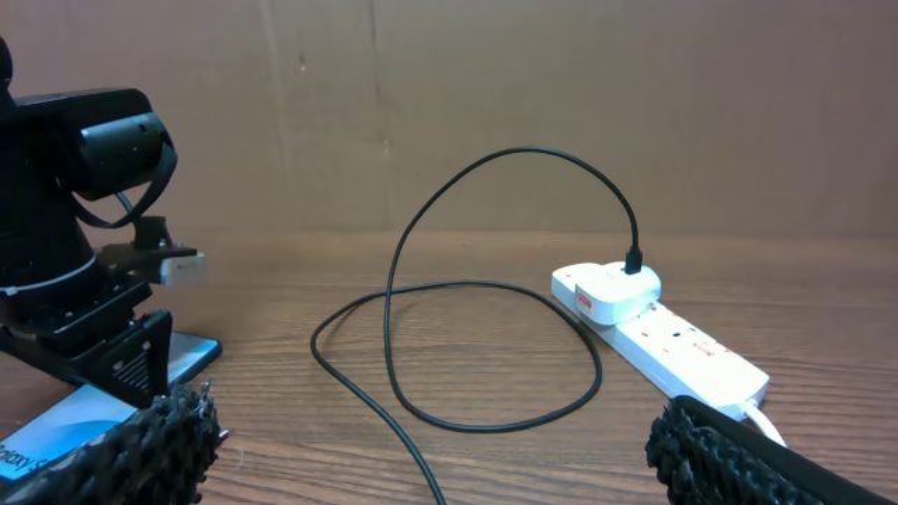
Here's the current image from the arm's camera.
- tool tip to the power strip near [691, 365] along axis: 197 mm.
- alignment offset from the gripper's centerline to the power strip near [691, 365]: 179 mm right, then 143 mm down.
